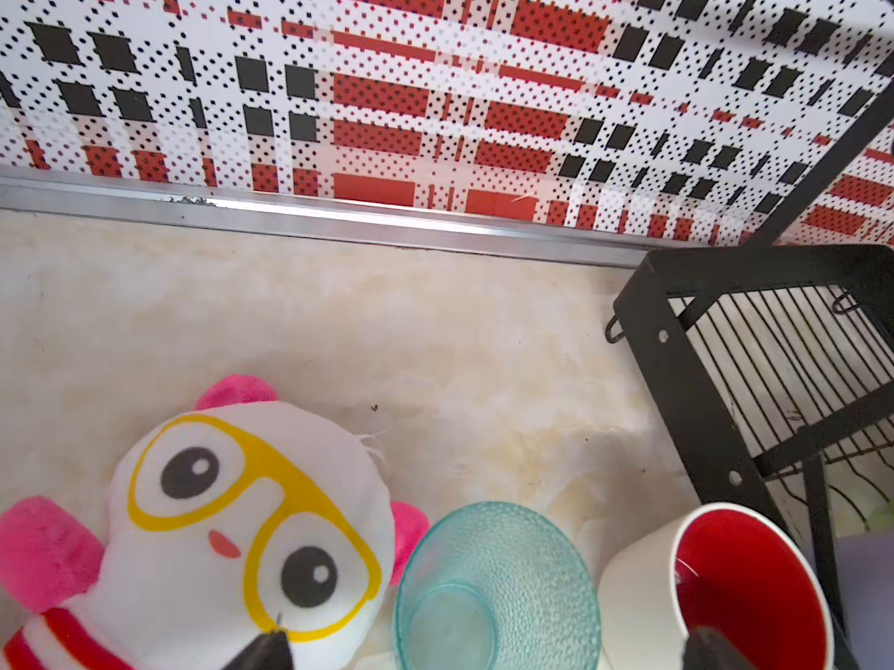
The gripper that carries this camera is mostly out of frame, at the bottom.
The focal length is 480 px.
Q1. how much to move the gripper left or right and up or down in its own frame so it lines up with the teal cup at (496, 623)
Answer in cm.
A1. 0.7 cm right / 13.6 cm down.

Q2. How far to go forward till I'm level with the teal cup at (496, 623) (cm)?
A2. Roughly 11.5 cm.

